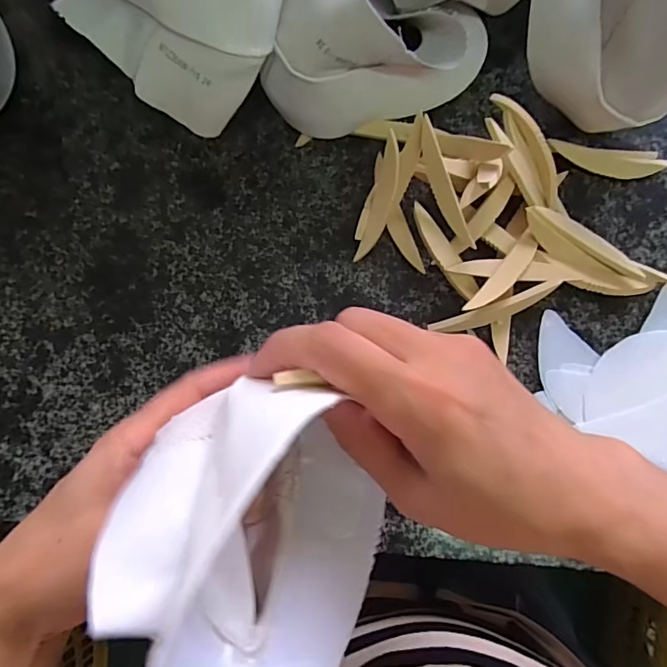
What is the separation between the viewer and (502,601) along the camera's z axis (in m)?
0.369

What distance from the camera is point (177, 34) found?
24.1 cm

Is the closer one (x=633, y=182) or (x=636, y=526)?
(x=636, y=526)

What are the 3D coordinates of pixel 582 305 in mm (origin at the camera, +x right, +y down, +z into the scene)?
(161, -18, 315)

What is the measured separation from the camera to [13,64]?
31.7 cm

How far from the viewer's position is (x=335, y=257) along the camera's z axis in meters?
0.320

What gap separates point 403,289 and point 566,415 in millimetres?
126

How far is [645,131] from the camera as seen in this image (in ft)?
1.092

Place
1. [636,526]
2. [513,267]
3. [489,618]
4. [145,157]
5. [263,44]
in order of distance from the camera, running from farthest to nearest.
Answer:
[489,618] > [145,157] > [513,267] > [263,44] > [636,526]

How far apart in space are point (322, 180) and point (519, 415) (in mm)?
210

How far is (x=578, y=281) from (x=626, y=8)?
14.5cm

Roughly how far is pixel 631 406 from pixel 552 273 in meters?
0.095

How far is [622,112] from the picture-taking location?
0.277m

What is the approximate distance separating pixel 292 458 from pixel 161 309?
138 millimetres

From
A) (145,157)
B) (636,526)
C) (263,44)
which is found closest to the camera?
(636,526)

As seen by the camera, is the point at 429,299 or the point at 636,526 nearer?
the point at 636,526

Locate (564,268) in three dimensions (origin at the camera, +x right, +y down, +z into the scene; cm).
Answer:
(14.1, -4.0, 29.8)

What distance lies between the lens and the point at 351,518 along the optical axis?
230 mm

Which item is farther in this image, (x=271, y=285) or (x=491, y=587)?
(x=491, y=587)

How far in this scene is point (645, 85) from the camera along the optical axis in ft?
0.860

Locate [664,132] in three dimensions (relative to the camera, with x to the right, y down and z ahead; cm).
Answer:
(22.6, -13.7, 33.3)

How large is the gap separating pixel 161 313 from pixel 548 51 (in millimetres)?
293

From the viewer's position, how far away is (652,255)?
321mm
